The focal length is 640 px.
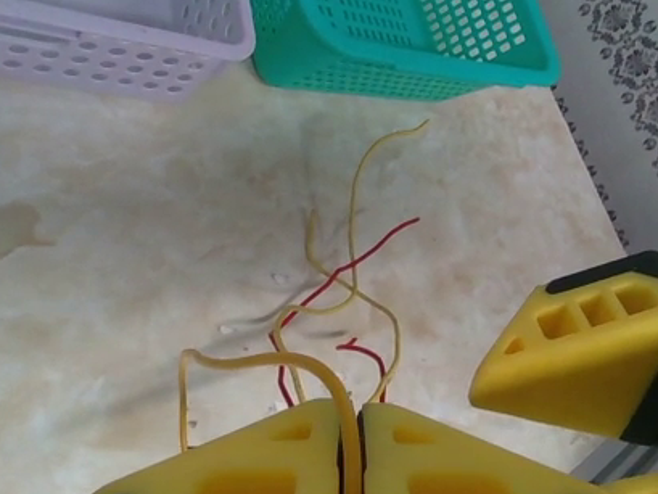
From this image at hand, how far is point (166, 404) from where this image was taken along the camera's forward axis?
342mm

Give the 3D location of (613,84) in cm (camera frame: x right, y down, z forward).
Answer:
(33.6, -19.2, 72.3)

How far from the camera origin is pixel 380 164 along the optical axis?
1.631ft

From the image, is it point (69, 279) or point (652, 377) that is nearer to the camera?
point (652, 377)

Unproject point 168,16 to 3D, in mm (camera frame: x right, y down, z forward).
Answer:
(-108, -154, 416)

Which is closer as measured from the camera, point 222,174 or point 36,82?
point 36,82

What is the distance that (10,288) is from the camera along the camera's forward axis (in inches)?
12.38

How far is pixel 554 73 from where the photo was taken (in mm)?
492

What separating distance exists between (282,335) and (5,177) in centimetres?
17.8

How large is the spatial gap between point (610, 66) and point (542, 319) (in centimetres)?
64.4

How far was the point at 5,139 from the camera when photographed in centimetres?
33.5

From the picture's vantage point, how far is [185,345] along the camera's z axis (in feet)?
1.176

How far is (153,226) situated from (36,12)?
133 mm

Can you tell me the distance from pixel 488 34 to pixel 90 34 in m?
0.358

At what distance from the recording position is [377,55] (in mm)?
369

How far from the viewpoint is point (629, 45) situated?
2.295ft

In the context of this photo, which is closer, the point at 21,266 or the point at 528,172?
the point at 21,266
